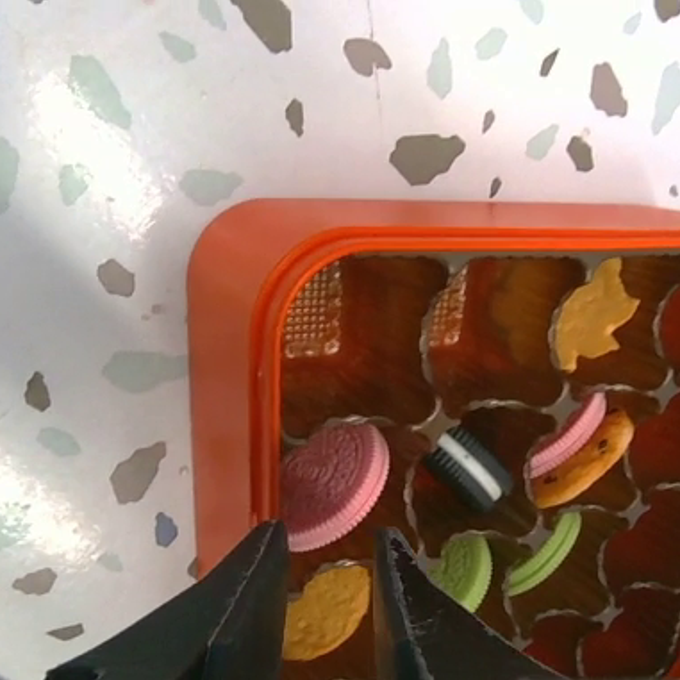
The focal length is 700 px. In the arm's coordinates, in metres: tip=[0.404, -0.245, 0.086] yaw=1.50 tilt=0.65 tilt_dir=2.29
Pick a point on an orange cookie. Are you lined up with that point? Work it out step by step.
Orange cookie: at (579, 472)
Where the gripper would land if lowered vertically: (266, 479)
Error right in the picture ≈ 0.092 m
Error up in the picture ≈ -0.011 m
Picture right, in the arm's axes = (cos(yaw), sin(yaw)) = (cos(1.50), sin(1.50)) = (0.071, 0.997)
Picture up, in the arm's axes = (-sin(yaw), cos(yaw)) = (-0.997, 0.071)
Move = error right × picture right + error up × picture up = 0.092 × (0.071, 0.997) + (-0.011) × (-0.997, 0.071) = (0.017, 0.091) m
Target = tip + move = (0.404, -0.245) + (0.017, 0.091) = (0.421, -0.154) m
Distance to move = √(0.017² + 0.091²) = 0.093 m
Lined up (within 0.02 m)? 0.093 ≥ 0.02, so no
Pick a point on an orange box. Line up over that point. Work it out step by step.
Orange box: at (388, 311)
Where the gripper would land if lowered vertically: (266, 479)
Error right in the picture ≈ 0.036 m
Error up in the picture ≈ 0.039 m
Picture right, in the arm's axes = (cos(yaw), sin(yaw)) = (cos(1.50), sin(1.50)) = (0.071, 0.997)
Picture up, in the arm's axes = (-sin(yaw), cos(yaw)) = (-0.997, 0.071)
Move = error right × picture right + error up × picture up = 0.036 × (0.071, 0.997) + 0.039 × (-0.997, 0.071) = (-0.036, 0.039) m
Target = tip + move = (0.404, -0.245) + (-0.036, 0.039) = (0.368, -0.206) m
Distance to move = √((-0.036)² + 0.039²) = 0.053 m
Lined up already (within 0.02 m)? 0.053 ≥ 0.02, so no
